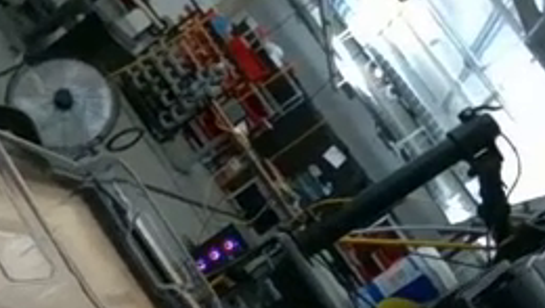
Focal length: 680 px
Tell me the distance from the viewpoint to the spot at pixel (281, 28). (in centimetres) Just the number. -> 439
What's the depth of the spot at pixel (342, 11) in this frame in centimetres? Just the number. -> 441
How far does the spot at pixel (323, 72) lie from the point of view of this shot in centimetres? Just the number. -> 440
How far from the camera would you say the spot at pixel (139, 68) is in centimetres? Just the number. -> 368
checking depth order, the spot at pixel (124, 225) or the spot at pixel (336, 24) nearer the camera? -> spot at pixel (124, 225)
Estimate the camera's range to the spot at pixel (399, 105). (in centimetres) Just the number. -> 439
